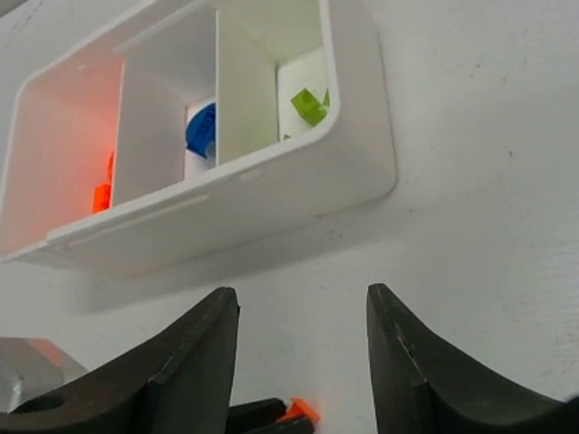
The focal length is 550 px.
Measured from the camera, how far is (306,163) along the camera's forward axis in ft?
0.842

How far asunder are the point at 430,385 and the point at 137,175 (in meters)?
0.321

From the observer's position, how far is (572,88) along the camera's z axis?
0.889 ft

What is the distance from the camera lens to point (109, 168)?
0.448 m

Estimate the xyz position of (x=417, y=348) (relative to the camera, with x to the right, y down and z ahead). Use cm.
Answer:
(2.3, 2.3, 9.5)

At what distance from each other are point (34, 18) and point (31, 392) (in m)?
0.620

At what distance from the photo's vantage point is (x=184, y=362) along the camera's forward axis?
92 mm

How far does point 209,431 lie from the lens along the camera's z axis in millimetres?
107

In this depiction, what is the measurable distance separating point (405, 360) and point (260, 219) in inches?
9.41

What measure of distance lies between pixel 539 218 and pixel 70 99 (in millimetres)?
343

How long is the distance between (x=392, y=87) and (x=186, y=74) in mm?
153

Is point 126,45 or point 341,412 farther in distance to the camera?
point 126,45

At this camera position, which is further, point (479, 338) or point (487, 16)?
point (487, 16)

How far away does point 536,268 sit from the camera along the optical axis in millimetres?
255

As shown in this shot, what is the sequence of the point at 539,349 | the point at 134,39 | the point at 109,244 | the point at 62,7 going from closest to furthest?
the point at 539,349
the point at 109,244
the point at 134,39
the point at 62,7

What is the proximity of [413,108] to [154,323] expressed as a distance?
0.230 meters

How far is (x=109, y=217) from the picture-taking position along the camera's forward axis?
0.301 metres

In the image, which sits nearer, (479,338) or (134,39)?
(479,338)

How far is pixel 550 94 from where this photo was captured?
277 millimetres

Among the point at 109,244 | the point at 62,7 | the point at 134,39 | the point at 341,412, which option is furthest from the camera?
the point at 62,7

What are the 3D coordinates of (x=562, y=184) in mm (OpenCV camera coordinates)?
(133, -16, 260)

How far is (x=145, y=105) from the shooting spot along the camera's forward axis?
0.394 meters

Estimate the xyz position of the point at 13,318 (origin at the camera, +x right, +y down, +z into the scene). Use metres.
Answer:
(-0.244, 0.090, 0.499)
